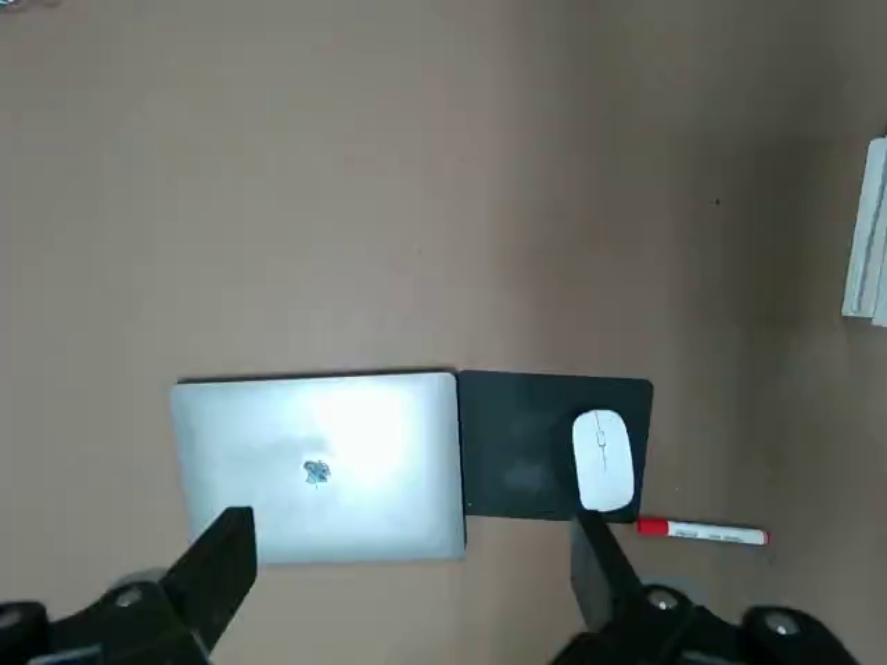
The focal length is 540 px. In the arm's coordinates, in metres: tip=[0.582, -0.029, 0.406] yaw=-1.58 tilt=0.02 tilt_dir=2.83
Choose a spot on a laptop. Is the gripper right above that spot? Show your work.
Laptop: pixel (343, 463)
Going straight down, the gripper lands at: (447, 331)
Gap right in the image ≈ -0.112 m
Gap up in the image ≈ -0.141 m
Image right, in the arm's axes = (cos(yaw), sin(yaw)) = (cos(-1.58), sin(-1.58)) = (-0.009, -1.000)
Image up, in the arm's axes = (-sin(yaw), cos(yaw)) = (1.000, -0.009)
Move = gap right × image right + gap up × image up = -0.112 × (-0.009, -1.000) + (-0.141) × (1.000, -0.009) = (-0.140, 0.113) m
Goal = tip + move = (0.582, -0.029) + (-0.140, 0.113) = (0.442, 0.084) m
Length of the move = √((-0.140)² + 0.113²) = 0.180 m
Lined up (within 0.02 m)? 0.180 ≥ 0.02, so no
